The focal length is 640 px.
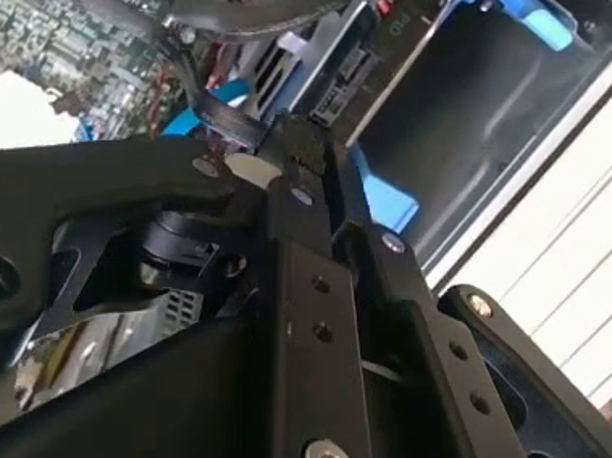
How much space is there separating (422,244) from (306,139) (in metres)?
0.097

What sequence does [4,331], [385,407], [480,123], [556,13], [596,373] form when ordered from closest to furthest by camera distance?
1. [4,331]
2. [385,407]
3. [556,13]
4. [480,123]
5. [596,373]

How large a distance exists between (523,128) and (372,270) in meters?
0.125

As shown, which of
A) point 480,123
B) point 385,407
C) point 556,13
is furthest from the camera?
point 480,123

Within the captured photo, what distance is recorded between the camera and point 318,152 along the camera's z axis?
0.495ft

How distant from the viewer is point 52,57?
31.2 cm

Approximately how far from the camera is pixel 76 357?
354 millimetres

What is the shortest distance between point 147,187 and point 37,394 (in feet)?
1.064

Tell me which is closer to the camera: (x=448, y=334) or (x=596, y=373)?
(x=448, y=334)

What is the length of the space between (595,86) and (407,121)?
110mm

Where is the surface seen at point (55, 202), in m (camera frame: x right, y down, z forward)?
(-0.033, -0.004, 0.084)

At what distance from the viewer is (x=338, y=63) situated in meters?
0.201

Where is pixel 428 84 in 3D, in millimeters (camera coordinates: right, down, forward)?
(57, -67, 293)

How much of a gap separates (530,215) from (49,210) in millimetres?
370

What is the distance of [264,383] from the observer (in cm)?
7.5

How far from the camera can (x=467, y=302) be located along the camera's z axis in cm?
11.5

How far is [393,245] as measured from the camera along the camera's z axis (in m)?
0.126

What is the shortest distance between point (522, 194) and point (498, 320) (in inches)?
3.99

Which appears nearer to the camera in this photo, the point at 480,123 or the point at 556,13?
the point at 556,13

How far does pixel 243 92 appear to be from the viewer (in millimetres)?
260

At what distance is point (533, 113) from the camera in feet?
0.708

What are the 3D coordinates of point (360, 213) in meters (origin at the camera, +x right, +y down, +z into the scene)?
(0.012, -0.003, 0.136)

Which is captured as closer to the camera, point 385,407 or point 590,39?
point 385,407
